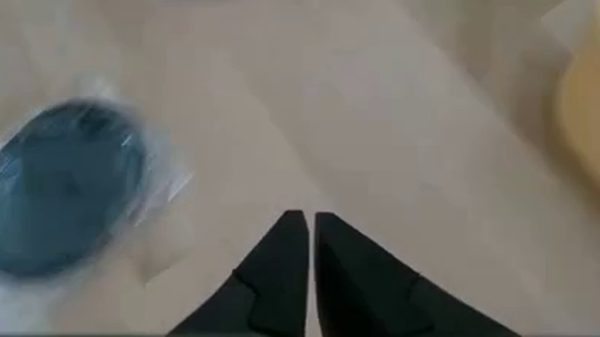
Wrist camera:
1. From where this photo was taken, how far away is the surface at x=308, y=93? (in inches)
10.2
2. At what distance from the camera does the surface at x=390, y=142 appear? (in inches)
9.7
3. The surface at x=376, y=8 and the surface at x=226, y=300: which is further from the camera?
surface at x=376, y=8
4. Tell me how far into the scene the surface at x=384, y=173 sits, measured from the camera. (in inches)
9.5
